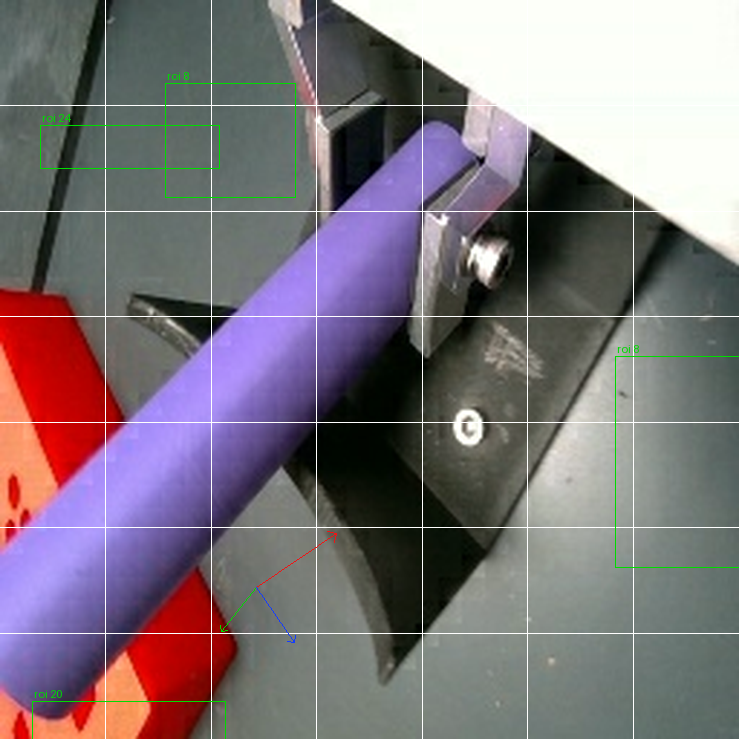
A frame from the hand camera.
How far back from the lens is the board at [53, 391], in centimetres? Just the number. 26.1
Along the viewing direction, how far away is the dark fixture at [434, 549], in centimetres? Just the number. 13.9
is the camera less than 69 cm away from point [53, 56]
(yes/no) Yes
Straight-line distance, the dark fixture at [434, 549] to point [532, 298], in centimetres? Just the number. 6.9
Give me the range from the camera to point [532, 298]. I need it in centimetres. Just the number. 14.8
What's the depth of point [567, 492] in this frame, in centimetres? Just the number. 14.9
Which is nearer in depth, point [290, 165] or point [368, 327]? point [368, 327]
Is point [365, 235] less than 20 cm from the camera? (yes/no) Yes
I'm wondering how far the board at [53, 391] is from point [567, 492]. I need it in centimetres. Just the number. 27.3
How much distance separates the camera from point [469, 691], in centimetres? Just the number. 16.7
